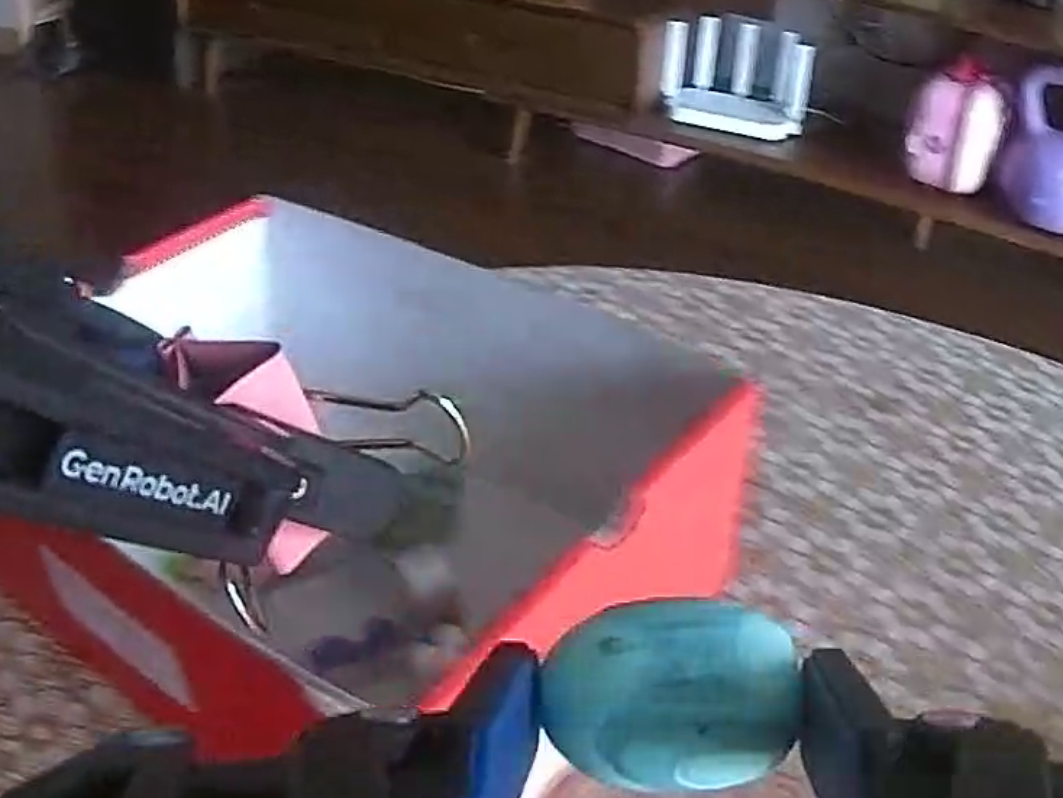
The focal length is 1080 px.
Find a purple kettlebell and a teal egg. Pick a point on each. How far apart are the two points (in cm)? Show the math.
Purple kettlebell: pixel (1055, 178), depth ≈ 163.0 cm
Teal egg: pixel (661, 695), depth ≈ 12.9 cm
Gap across the image ≈ 74.2 cm
Depth gap = 163.0 - 12.9 = 150.1 cm
Total distance = sqrt(gap across the image^2 + depth gap^2) = sqrt(74.2^2 + 150.1^2) = 167.4 cm
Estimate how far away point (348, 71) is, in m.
2.457
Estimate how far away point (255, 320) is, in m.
0.542
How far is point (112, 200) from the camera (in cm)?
186.0
